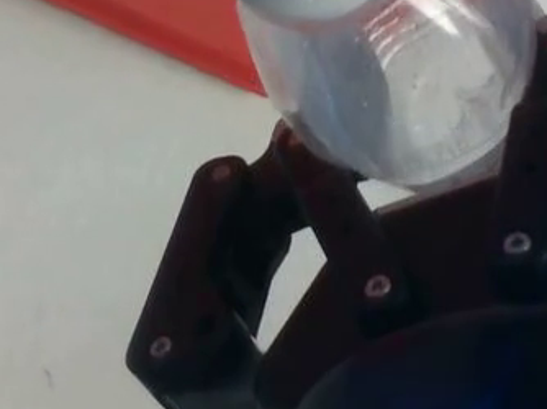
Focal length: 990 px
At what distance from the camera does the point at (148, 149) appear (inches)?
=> about 18 inches
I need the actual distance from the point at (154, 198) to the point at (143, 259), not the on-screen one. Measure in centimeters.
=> about 4 centimeters
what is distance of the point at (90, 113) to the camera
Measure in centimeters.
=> about 44 centimeters
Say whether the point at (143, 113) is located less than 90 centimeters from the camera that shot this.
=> yes
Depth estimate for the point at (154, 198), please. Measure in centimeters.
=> about 49 centimeters
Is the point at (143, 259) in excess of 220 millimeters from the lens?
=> yes
